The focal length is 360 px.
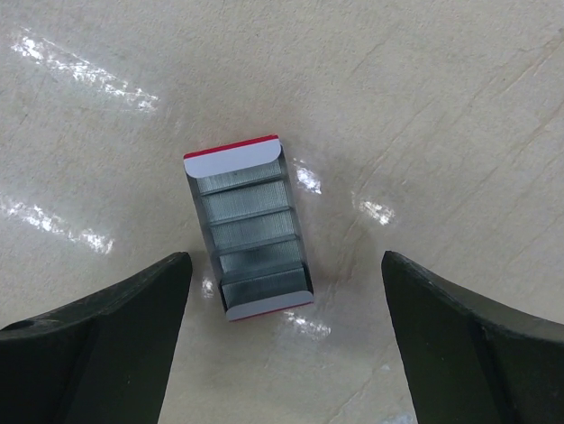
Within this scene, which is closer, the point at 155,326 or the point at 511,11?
the point at 155,326

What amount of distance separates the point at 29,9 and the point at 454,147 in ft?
0.586

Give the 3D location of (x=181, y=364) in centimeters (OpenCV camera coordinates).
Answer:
(-4.7, 7.1, 16.5)

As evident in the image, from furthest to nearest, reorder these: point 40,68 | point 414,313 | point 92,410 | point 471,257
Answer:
point 471,257 > point 40,68 > point 414,313 > point 92,410

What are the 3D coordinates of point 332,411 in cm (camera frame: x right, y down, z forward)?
(2.6, 10.0, 17.5)

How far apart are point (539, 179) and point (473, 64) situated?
0.204 ft

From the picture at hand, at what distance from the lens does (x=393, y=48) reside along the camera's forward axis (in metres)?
0.146

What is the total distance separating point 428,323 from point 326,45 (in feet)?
0.366

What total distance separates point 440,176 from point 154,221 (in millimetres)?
127

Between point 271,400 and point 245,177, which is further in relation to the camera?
point 271,400

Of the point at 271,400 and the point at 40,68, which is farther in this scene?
the point at 271,400

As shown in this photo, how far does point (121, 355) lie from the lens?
8.9 centimetres

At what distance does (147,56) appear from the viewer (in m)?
0.140

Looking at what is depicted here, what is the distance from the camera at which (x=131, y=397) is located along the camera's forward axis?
3.71 inches

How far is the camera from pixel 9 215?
0.147 m

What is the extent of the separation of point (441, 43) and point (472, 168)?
0.055 meters

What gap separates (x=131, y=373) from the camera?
0.311 feet

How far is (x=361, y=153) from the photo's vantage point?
15.3 centimetres

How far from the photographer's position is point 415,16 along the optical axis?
0.473 feet

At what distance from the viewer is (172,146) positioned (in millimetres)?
147

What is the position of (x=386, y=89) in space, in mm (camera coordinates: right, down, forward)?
(44, -51, 149)

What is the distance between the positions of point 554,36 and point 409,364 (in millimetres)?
150

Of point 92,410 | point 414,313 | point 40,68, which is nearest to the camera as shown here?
point 92,410
